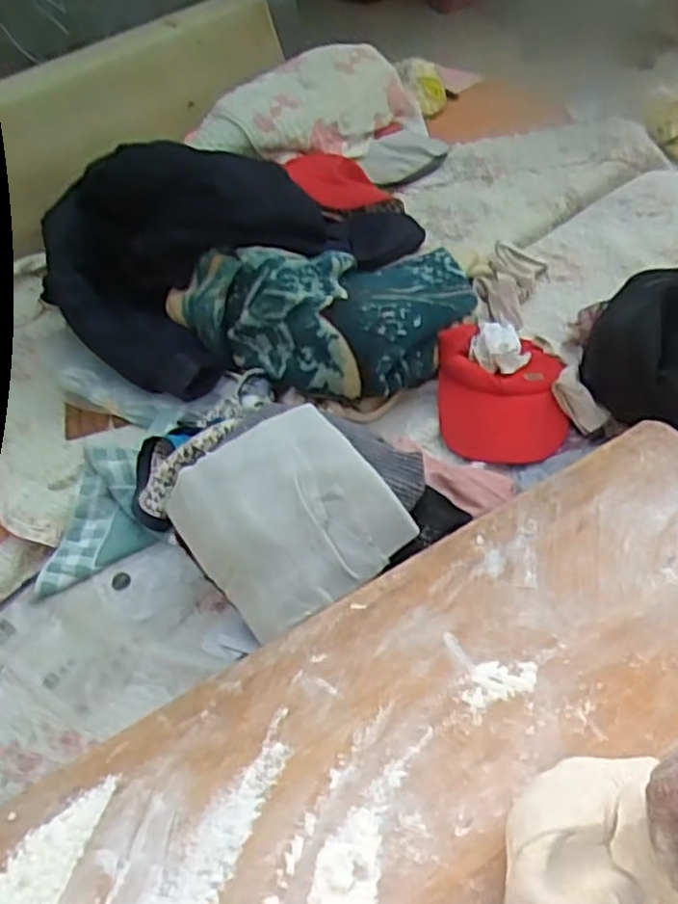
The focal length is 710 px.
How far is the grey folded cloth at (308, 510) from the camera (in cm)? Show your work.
Opposite edges: (204, 573), (369, 462)
Actual size ≈ 20.9 cm
Apparent size = √((369 - 204)² + (573 - 462)²) = 199 px
Depth = focal length × actual size / apparent size = 710 × 20.9 / 199 = 74.6 cm
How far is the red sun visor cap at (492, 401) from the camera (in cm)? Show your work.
Opposite edges: (475, 324), (475, 462)
Actual size ≈ 19.5 cm
Apparent size = 462 - 324 = 138 px
Depth = focal length × actual size / apparent size = 710 × 19.5 / 138 = 100.3 cm
